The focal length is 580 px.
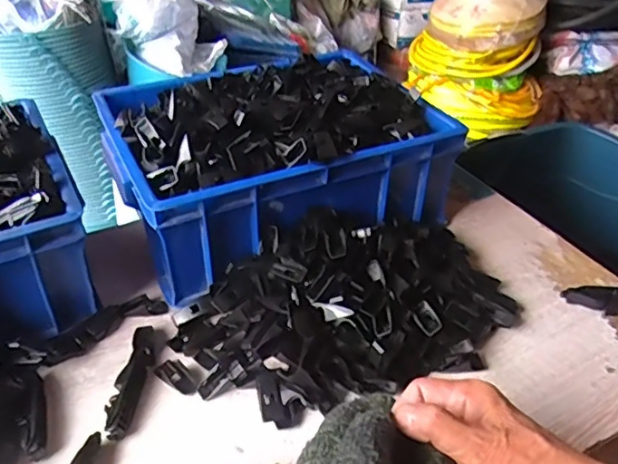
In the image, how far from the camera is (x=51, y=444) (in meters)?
0.446

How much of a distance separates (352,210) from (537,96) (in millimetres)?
2028

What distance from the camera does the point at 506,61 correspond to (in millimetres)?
2301

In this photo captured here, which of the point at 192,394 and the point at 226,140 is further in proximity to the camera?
the point at 226,140

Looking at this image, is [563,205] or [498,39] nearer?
[563,205]

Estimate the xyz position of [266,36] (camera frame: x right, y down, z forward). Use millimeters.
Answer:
(-166, -768, 2279)

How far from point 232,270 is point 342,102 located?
0.221m

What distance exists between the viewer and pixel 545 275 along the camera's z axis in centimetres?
61.4

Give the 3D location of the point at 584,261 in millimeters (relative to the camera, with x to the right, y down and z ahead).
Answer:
(300, 32, 632)

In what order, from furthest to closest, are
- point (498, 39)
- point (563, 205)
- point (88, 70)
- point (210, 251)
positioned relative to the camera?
point (498, 39), point (88, 70), point (563, 205), point (210, 251)

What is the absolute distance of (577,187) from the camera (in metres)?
1.007

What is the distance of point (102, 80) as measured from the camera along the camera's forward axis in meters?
1.594

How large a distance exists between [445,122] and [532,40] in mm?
1947

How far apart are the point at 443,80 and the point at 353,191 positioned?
1.962 m

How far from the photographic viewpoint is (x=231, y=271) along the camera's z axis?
0.568 meters

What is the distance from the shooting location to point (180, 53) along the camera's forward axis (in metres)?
1.689

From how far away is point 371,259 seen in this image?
1.795ft

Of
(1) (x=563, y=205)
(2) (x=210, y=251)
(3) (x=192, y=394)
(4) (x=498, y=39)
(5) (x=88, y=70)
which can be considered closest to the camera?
(3) (x=192, y=394)

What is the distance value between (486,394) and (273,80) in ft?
1.388

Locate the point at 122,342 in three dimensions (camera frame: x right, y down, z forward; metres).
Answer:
(-0.169, 0.100, 0.527)

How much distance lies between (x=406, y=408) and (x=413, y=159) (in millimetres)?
302

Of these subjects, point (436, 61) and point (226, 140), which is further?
point (436, 61)

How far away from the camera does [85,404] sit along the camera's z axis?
0.477 m
